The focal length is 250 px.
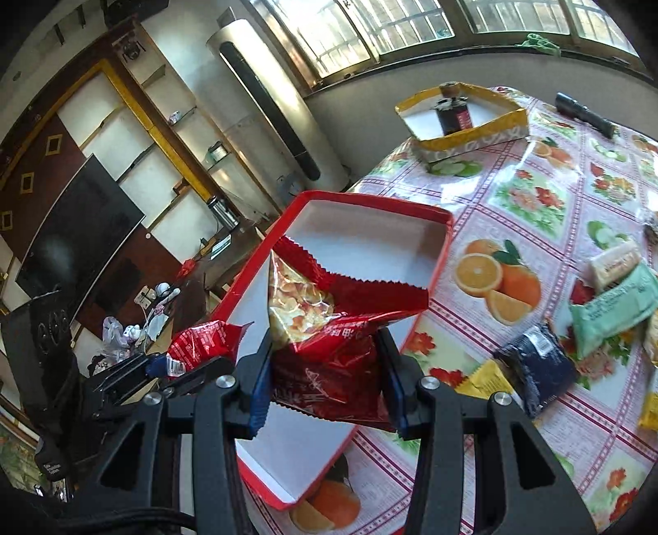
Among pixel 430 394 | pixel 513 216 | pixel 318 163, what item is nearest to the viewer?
pixel 430 394

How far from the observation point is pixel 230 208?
1820 millimetres

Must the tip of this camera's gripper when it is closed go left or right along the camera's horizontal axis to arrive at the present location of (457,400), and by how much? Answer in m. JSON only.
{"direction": "right", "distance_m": 0.039}

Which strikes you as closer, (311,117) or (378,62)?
(378,62)

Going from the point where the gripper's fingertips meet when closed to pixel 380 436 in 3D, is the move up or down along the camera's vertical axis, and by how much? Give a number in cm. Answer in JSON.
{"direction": "down", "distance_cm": 8.4}

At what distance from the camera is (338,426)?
6.46 inches

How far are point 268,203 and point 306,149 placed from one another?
0.583 meters

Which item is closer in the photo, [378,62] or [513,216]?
[513,216]

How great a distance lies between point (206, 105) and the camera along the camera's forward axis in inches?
57.63

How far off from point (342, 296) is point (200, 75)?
214.3 centimetres

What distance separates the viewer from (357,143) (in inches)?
67.77

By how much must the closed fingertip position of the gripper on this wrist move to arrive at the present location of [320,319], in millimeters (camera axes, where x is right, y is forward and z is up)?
(-3, -35, 19)

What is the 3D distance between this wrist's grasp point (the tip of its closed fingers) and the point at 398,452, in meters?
0.105

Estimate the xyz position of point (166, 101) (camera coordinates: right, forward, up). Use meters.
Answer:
(-1.192, 1.282, 1.281)

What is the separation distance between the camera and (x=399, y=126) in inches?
53.32

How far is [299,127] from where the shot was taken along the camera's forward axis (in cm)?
161.8

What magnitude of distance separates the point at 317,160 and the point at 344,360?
75.52 inches

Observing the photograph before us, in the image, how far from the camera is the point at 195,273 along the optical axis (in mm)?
1527

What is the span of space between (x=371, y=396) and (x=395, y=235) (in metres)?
0.171

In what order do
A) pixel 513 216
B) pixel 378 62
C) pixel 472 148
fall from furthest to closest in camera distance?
1. pixel 378 62
2. pixel 472 148
3. pixel 513 216

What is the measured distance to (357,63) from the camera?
4.160ft

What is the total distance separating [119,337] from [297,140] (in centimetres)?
202.0

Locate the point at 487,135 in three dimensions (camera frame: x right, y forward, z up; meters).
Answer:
(0.211, 0.247, 0.181)

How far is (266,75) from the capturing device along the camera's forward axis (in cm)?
133.5

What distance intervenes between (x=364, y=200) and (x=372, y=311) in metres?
0.191

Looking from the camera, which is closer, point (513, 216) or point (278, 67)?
point (513, 216)

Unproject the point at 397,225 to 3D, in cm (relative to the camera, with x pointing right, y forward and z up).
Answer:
(6.8, 23.5, 4.6)
